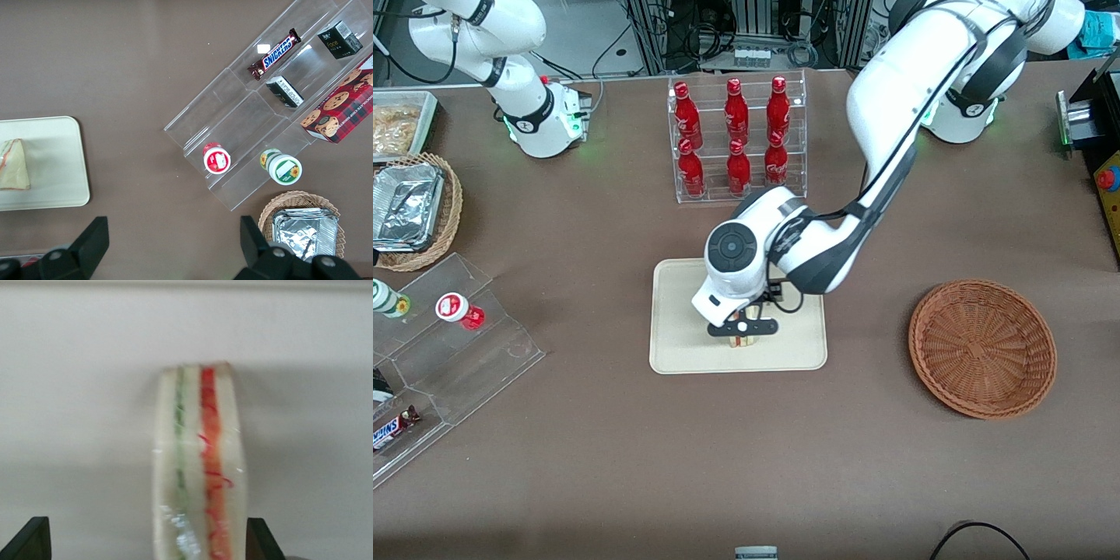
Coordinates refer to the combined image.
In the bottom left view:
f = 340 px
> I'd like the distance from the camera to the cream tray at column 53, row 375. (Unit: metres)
Looks like 0.237 m.
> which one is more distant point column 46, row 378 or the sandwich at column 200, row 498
Looks like point column 46, row 378.
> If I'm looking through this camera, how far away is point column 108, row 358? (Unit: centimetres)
That's 23.4 cm.
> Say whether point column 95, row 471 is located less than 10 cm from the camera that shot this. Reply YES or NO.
NO
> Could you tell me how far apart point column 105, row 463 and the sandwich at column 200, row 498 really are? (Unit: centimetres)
That's roughly 10.2 cm.
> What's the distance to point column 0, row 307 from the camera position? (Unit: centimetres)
Close to 22.2 cm.
